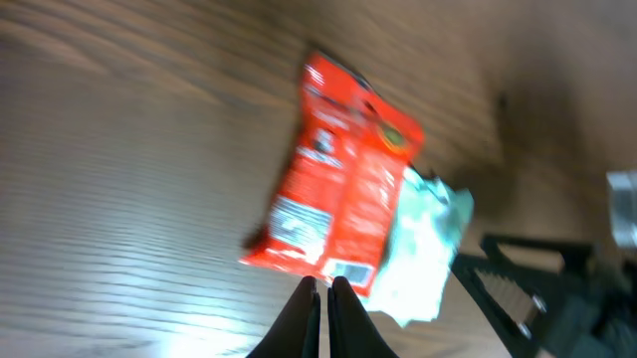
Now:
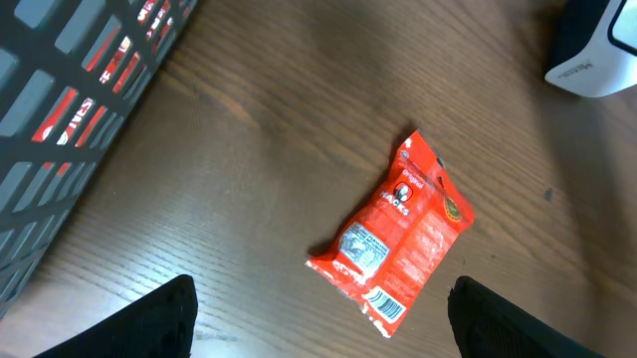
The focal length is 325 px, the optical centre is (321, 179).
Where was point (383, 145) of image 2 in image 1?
[290, 70]
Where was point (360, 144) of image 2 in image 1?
[259, 74]
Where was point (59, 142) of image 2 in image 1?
out of view
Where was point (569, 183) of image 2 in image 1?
[525, 81]
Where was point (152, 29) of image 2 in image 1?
out of view
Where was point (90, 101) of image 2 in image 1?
out of view
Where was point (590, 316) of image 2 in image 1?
[557, 224]
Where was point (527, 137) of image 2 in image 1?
[471, 32]
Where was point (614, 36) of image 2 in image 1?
out of view
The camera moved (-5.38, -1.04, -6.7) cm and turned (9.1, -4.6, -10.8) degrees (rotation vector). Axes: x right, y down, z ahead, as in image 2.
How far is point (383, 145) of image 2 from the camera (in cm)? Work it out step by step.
Match in image 1: (290, 70)
Lens distortion: small
With the camera's turn undone = (290, 70) rotated by (-9.1, 4.6, 10.8) degrees = (332, 124)
Parallax in x = 332 - 383 = -51 px
Pixels from centre = 332 - 321 = 11 px
Depth = (focal length × move right - pixels from centre × move ahead) / parallax = (325 × (-5.38) - 11 × (-6.7)) / (-51) = (-1748.5 - (-73.7)) / (-51) = -1674.8 / (-51) = 32.8 cm
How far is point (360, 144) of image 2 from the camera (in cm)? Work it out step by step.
Match in image 1: (259, 74)
Lens distortion: small
With the camera's turn undone = (259, 74) rotated by (-9.1, 4.6, 10.8) degrees = (302, 122)
Parallax in x = 302 - 360 = -58 px
Pixels from centre = 302 - 321 = -19 px
Depth = (focal length × move right - pixels from centre × move ahead) / parallax = (325 × (-5.38) - (-19) × (-6.7)) / (-58) = (-1748.5 - 127.3) / (-58) = -1875.8 / (-58) = 32.3 cm
